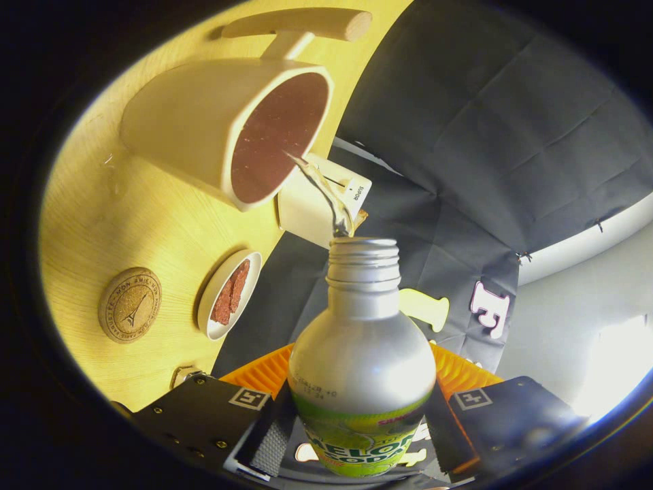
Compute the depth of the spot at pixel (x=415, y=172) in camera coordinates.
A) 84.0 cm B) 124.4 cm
A
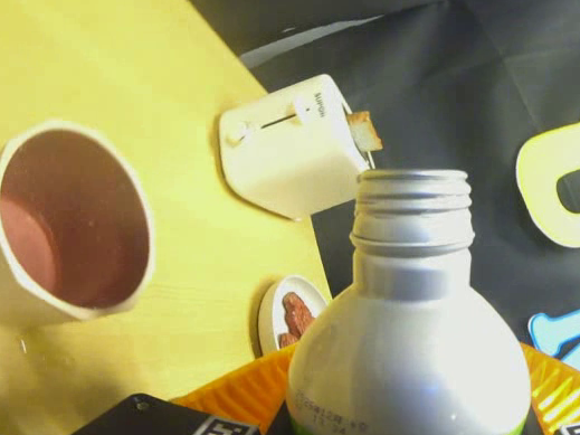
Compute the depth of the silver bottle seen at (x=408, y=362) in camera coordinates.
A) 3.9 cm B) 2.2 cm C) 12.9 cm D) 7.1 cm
D
